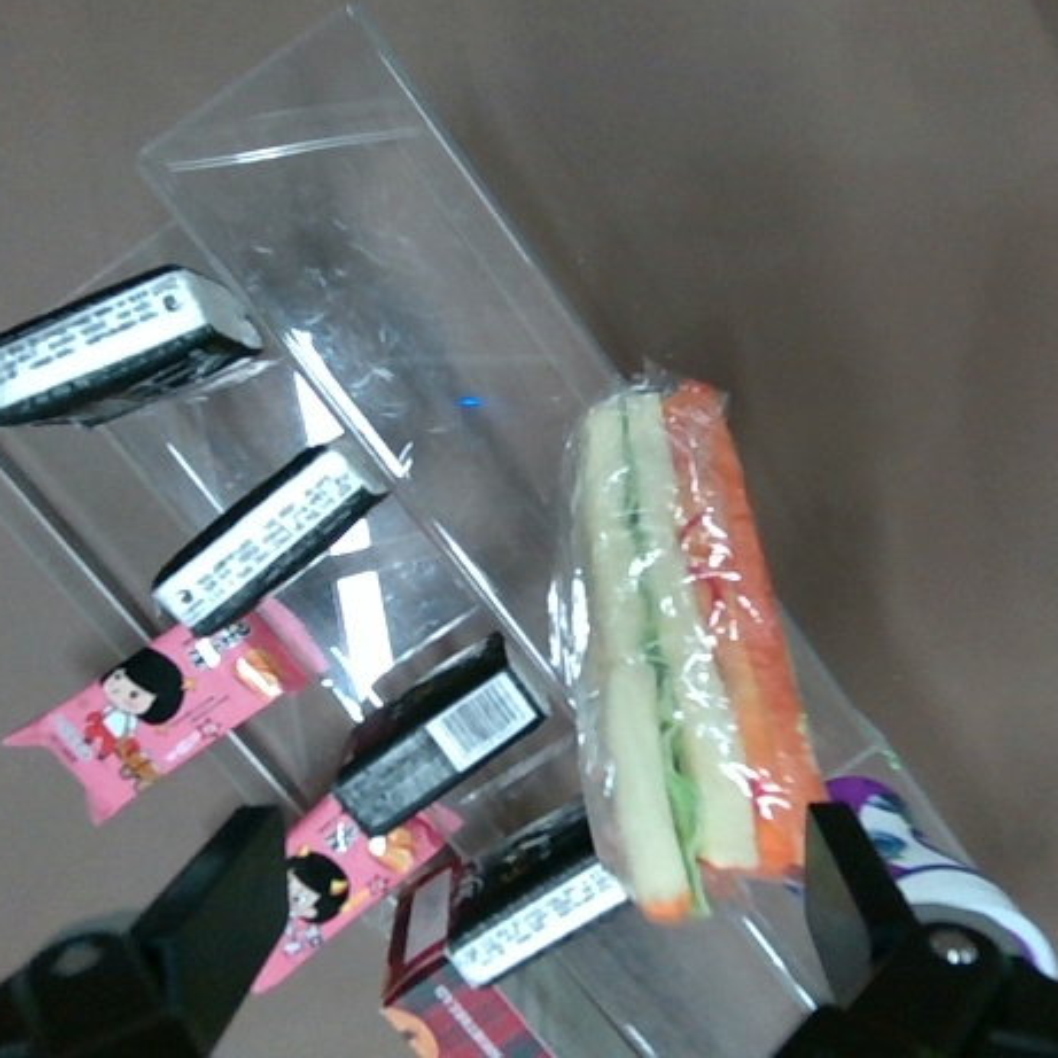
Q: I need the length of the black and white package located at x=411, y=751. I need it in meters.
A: 0.071
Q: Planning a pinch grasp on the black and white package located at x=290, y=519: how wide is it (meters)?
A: 0.030
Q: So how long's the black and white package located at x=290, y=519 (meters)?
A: 0.076
